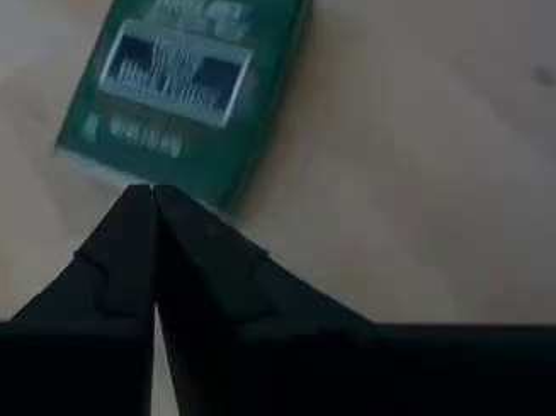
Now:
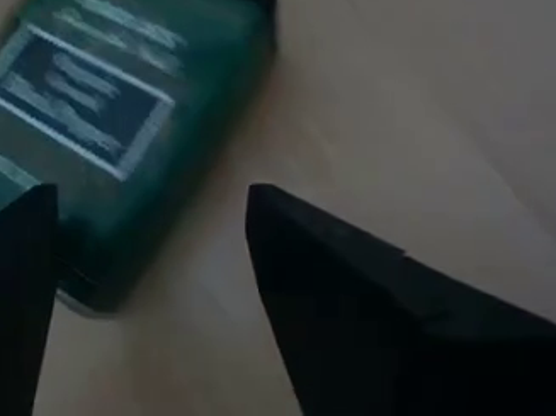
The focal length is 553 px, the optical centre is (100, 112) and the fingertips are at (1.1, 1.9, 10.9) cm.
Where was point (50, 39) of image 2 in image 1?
[144, 30]
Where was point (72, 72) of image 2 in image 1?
[166, 51]
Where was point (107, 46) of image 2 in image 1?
[189, 26]
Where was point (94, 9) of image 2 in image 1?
out of view
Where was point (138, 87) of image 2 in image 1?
[220, 53]
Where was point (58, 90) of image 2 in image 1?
[159, 68]
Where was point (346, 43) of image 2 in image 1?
out of view
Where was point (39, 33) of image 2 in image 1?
[136, 25]
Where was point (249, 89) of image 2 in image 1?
[294, 42]
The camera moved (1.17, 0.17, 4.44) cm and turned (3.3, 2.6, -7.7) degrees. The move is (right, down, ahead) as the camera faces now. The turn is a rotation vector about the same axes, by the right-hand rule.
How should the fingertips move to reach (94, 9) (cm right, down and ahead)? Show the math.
Same point in image 1: out of view, so can't triangulate
Depth by eye ≈ 13.2 cm
Right of the camera = (x − centre x) × depth ÷ focal length = (94 − 100) × 13.2 ÷ 553 = -0.1 cm
Down from the camera = (y − centre y) × depth ÷ focal length = (9 − 112) × 13.2 ÷ 553 = -2.5 cm
From the fingertips = (right, down, depth) − fingertips = (-0.1, -2.5, 13.2) − (1.1, 1.9, 10.9) = (-1.2, -4.4, 2.3) cm
Between the fingers? no
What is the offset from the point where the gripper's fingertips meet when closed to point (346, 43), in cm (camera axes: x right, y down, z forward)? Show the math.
Same point in image 1: out of view, so can't triangulate
Depth by eye ≈ 14.2 cm
Right of the camera = (x − centre x) × depth ÷ focal length = (346 − 100) × 14.2 ÷ 553 = 6.3 cm
Down from the camera = (y − centre y) × depth ÷ focal length = (43 − 112) × 14.2 ÷ 553 = -1.8 cm
From the fingertips = (right, down, depth) − fingertips = (6.3, -1.8, 14.2) − (1.1, 1.9, 10.9) = (5.2, -3.7, 3.3) cm
Between the fingers? no
